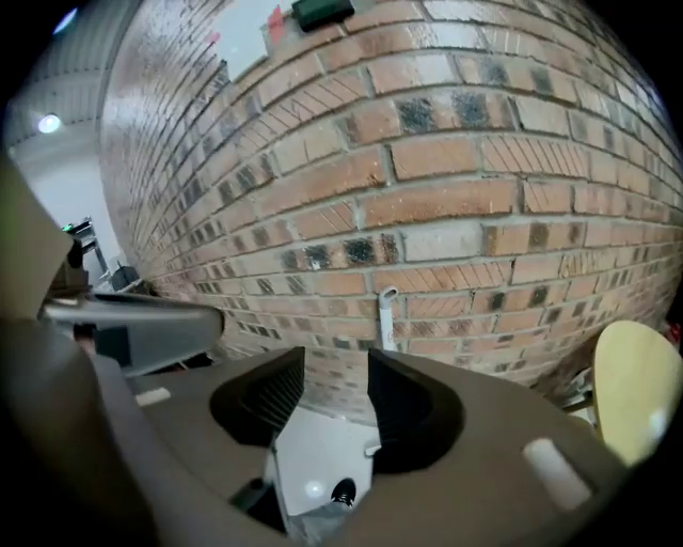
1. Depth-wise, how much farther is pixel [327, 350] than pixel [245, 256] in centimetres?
roughly 8.0cm
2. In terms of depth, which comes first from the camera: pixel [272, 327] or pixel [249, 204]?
pixel [249, 204]
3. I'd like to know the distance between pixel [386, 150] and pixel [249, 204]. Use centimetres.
roughly 26.7cm
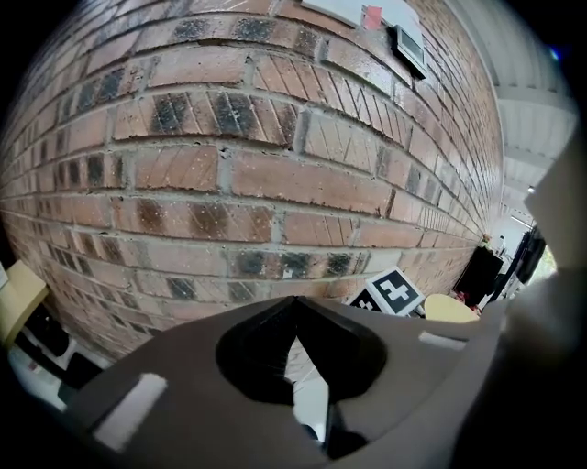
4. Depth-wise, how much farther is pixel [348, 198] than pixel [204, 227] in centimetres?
roughly 3.3cm
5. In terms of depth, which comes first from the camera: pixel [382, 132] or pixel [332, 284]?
pixel [382, 132]
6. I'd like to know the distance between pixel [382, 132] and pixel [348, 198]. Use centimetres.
roughly 11.2cm
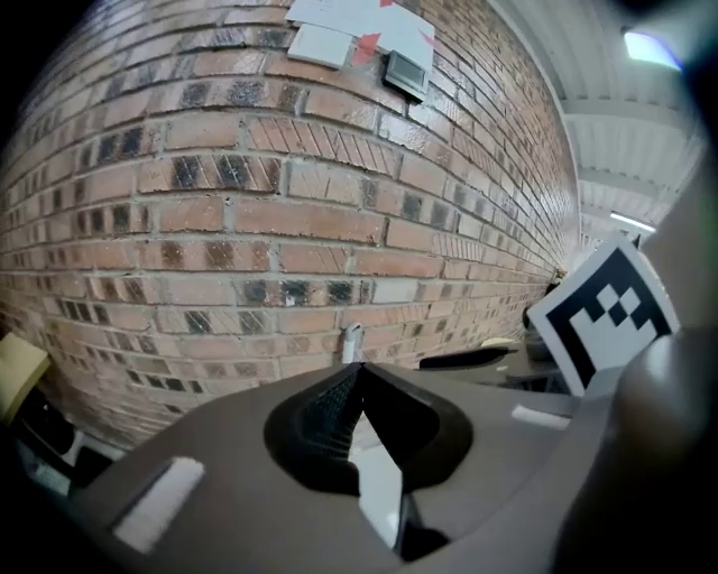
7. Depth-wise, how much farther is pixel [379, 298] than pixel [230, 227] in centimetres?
roughly 15.2cm
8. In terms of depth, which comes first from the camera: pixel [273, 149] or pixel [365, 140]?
pixel [273, 149]
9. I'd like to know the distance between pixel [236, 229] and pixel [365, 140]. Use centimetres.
roughly 23.7cm
